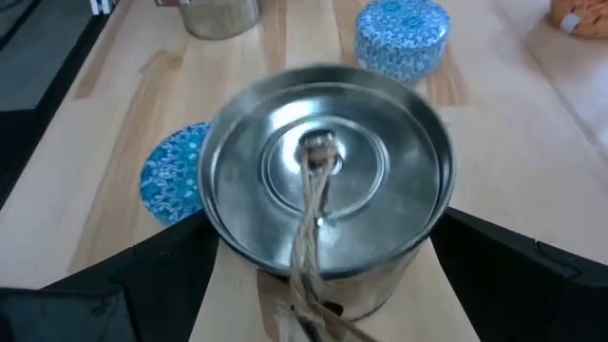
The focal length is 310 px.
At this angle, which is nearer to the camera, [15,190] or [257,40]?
[15,190]

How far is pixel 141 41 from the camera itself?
0.290 m

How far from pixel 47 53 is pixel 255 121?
0.304 metres

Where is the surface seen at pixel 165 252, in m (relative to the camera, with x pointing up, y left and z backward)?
(-0.019, 0.032, -0.071)

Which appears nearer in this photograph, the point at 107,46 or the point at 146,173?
the point at 146,173

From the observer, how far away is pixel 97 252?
0.574 ft

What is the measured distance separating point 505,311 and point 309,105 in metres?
0.088

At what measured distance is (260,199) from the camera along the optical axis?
10.1 cm

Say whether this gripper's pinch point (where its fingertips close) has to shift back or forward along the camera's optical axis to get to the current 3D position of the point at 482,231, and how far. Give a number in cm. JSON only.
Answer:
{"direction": "back", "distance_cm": 2.6}

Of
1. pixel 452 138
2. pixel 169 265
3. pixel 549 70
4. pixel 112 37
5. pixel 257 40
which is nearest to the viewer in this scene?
pixel 169 265

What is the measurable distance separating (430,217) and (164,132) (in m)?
0.193

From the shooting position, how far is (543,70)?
21.9 cm

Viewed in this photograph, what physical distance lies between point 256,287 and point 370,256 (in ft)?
0.283

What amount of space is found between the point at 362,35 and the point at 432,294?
161mm

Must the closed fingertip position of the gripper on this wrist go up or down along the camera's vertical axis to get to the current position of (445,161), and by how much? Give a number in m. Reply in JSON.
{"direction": "up", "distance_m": 0.021}

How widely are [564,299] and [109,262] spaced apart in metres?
0.094

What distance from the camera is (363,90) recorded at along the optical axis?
119 mm

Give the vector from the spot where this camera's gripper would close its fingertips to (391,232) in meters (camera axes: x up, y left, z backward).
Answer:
(0.000, -0.016, 0.016)

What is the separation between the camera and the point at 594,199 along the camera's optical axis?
0.538ft

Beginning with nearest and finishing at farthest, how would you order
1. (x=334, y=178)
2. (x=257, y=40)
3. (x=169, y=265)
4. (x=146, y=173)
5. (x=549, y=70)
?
(x=169, y=265) < (x=334, y=178) < (x=146, y=173) < (x=549, y=70) < (x=257, y=40)

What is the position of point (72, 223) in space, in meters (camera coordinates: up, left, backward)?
(-0.033, 0.141, -0.187)

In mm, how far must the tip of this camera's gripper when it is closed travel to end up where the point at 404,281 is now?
68

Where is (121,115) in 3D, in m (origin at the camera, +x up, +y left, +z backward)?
(0.042, 0.140, -0.235)

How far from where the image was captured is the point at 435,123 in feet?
0.347

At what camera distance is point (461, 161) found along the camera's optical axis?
0.185 metres

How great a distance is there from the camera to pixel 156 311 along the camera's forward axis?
0.220 ft

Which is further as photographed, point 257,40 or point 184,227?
point 257,40
